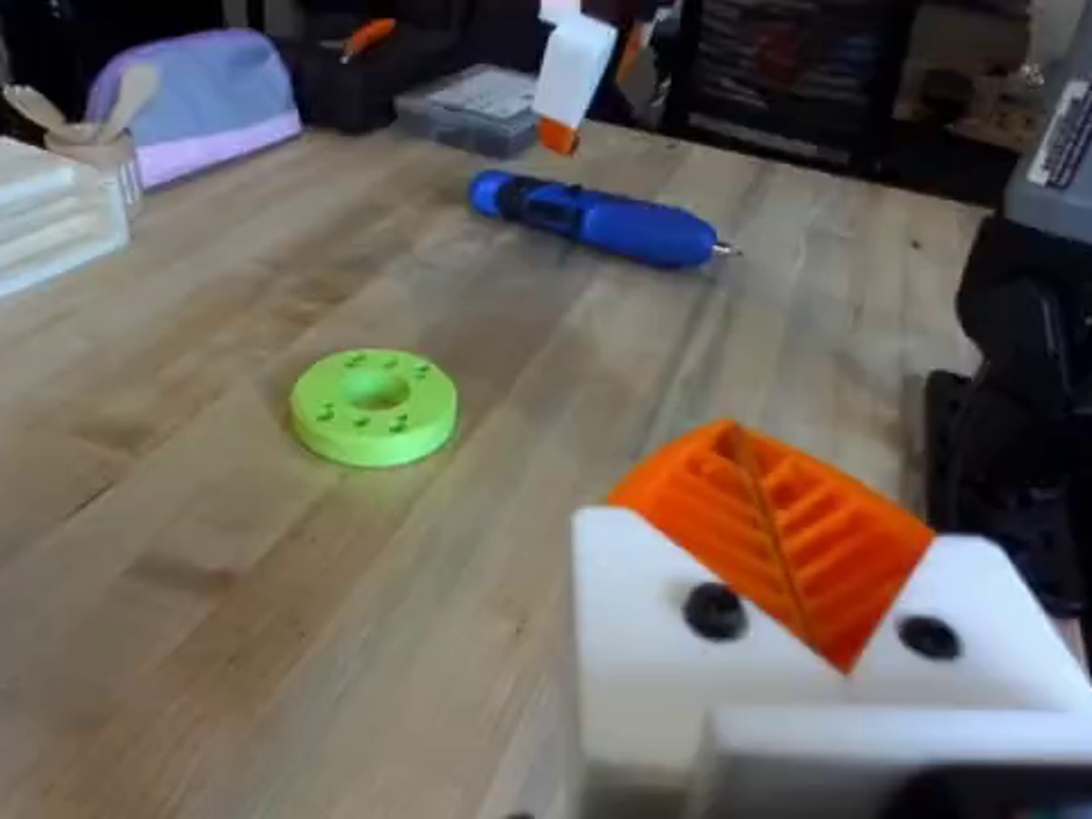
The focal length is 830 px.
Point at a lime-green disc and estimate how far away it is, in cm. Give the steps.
Pixel: (376, 399)
Edges: (292, 408), (456, 408)
Apparent size = 456 − 292 = 164 px
Physical size ≈ 8.6 cm
Distance from the camera = focal length × physical size ÷ apparent size = 830 × 8.6 ÷ 164 = 43.5 cm
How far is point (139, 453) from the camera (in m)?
0.420
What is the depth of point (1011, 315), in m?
0.401
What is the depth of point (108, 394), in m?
0.455
